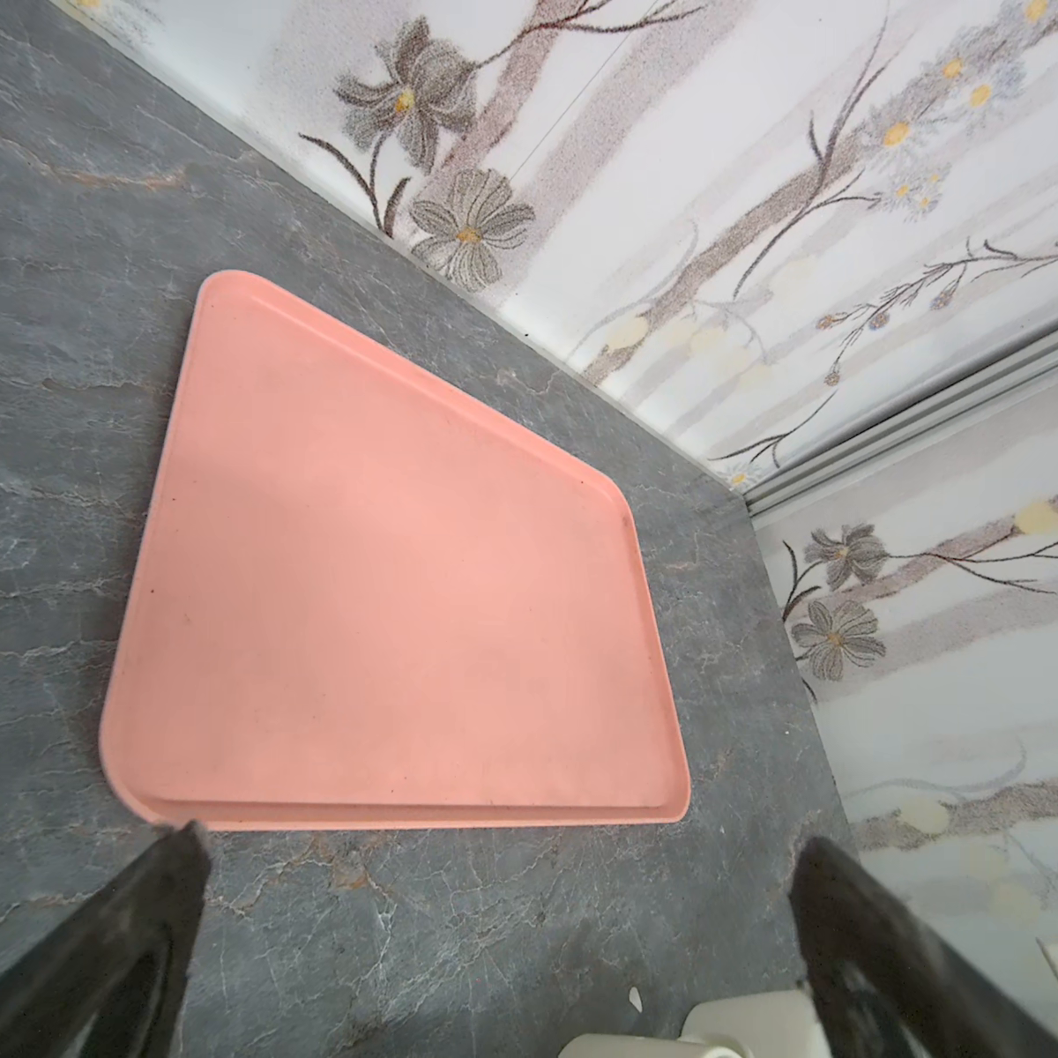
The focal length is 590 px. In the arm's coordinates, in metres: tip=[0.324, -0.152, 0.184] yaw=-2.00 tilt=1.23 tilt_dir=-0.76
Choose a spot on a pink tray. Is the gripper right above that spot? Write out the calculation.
Pink tray: pixel (392, 641)
Where the gripper would land: (129, 932)
Error right in the image ≈ 0.087 m
Error up in the image ≈ 0.123 m
Image right, in the arm's axes = (cos(yaw), sin(yaw)) = (cos(-2.00), sin(-2.00)) = (-0.416, -0.909)
Image up, in the arm's axes = (-sin(yaw), cos(yaw)) = (0.909, -0.416)
Move = error right × image right + error up × image up = 0.087 × (-0.416, -0.909) + 0.123 × (0.909, -0.416) = (0.076, -0.130) m
Goal = tip + move = (0.324, -0.152) + (0.076, -0.130) = (0.400, -0.282) m
Distance to move = √(0.076² + (-0.130)²) = 0.151 m
Lined up (within 0.02 m)? 0.151 ≥ 0.02, so no
